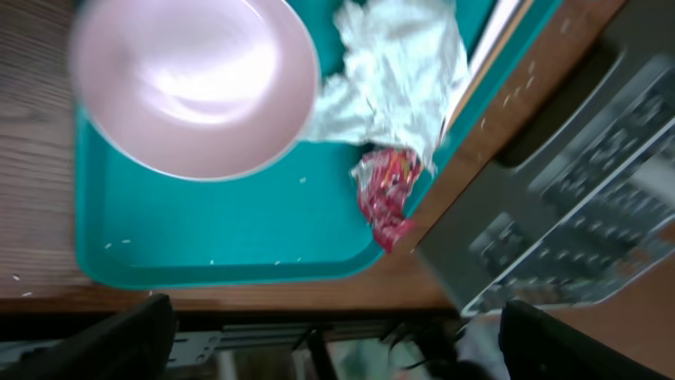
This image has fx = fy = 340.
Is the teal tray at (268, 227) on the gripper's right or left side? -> Left.
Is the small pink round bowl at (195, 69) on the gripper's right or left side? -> Left.
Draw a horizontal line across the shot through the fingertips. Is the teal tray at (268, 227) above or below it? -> Above.
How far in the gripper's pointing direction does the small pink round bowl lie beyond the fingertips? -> 15 cm.
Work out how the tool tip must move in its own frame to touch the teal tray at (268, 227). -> Left: 7 cm, then down: 11 cm, then forward: 21 cm.
